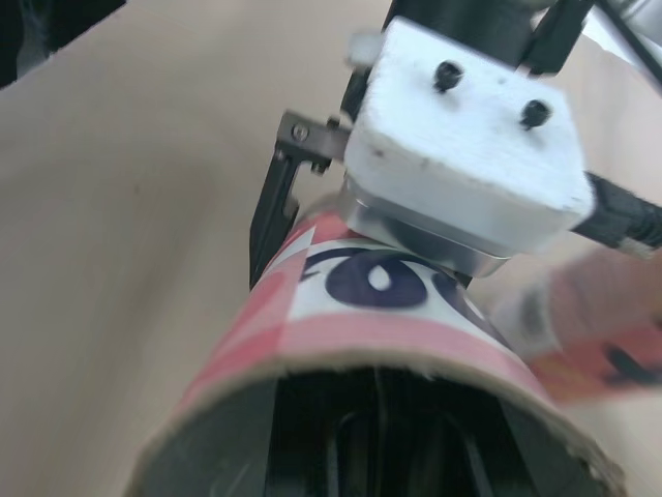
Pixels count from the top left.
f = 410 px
Q: Need the farther of pixel (133, 461) and pixel (259, 386) from the camera.
A: pixel (133, 461)
